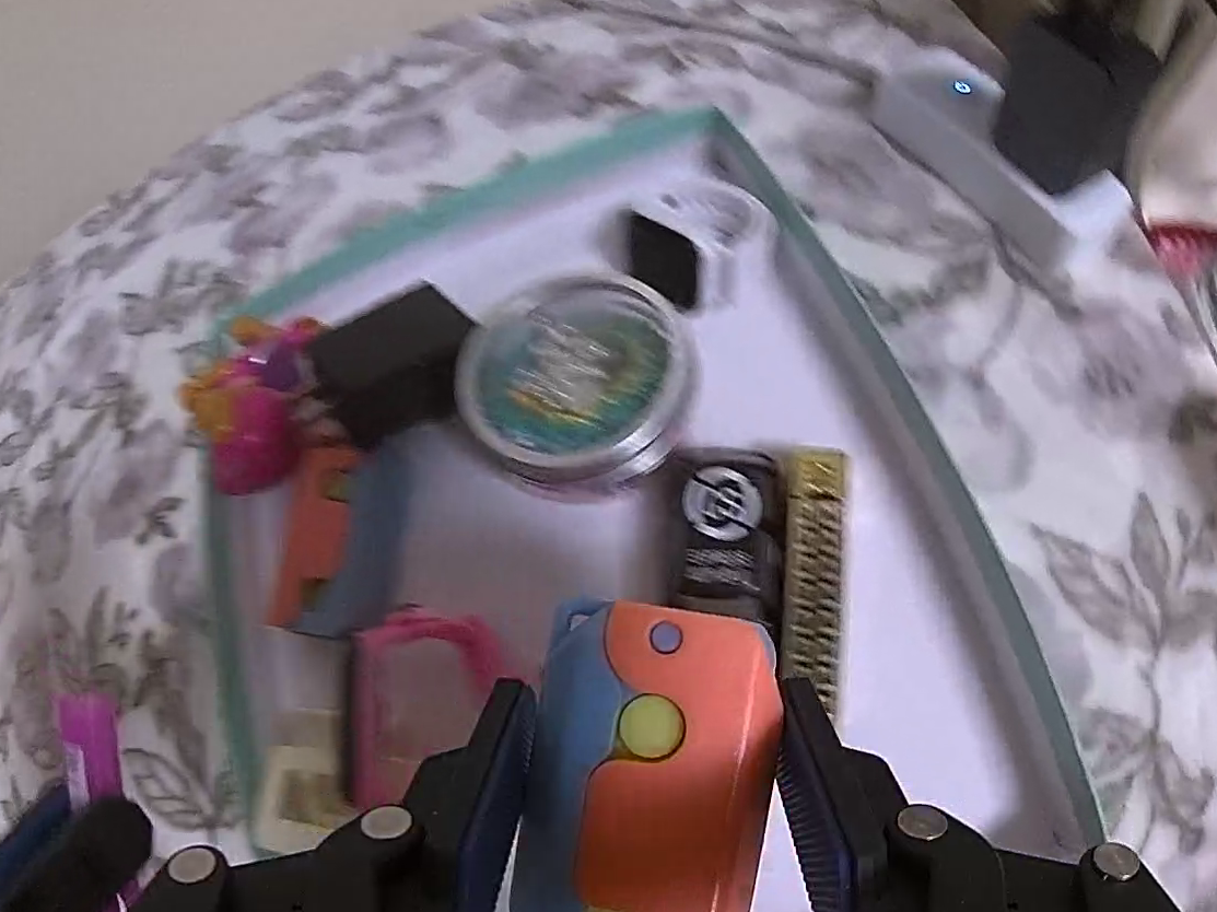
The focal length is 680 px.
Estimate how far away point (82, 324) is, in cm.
31.0
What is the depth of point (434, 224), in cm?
24.1
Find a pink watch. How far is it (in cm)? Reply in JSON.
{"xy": [381, 772], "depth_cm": 15.0}
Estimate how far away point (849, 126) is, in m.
0.256
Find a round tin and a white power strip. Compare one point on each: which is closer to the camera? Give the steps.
Round tin: at (575, 387), depth ≈ 19.3 cm
White power strip: at (934, 110), depth ≈ 22.0 cm
Comparison: 19.3 < 22.0
Answer: round tin
